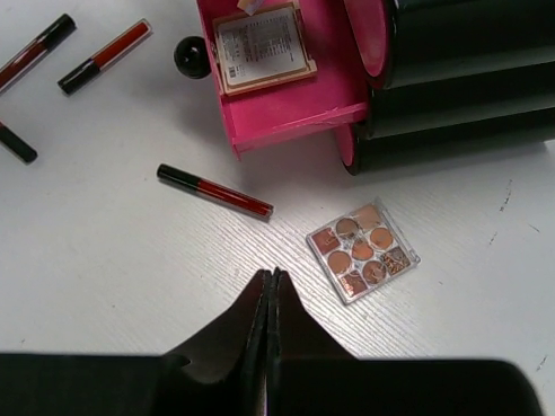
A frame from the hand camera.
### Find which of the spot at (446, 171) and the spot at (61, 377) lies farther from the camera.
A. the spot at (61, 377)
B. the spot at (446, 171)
B

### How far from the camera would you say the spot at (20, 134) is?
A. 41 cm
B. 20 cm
A

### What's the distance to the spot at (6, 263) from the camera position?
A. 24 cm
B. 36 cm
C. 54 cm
B

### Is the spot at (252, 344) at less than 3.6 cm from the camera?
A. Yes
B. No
B

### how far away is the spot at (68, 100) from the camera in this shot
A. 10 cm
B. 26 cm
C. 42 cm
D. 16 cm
C

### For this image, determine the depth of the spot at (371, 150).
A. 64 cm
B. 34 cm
B

